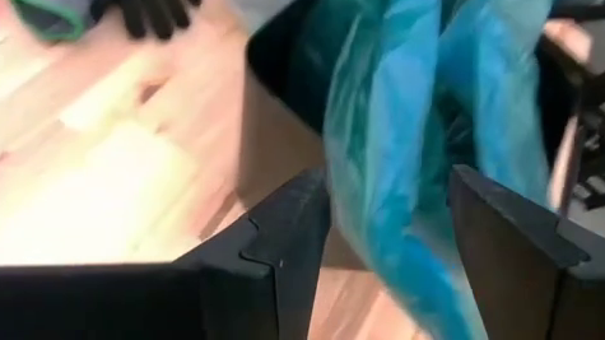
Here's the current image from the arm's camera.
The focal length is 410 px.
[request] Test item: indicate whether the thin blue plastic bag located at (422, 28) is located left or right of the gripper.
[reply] right
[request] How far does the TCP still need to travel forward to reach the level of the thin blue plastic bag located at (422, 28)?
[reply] 3.2 inches
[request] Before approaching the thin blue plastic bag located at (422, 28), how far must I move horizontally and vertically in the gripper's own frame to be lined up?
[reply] 0.7 inches right / 1.2 inches up
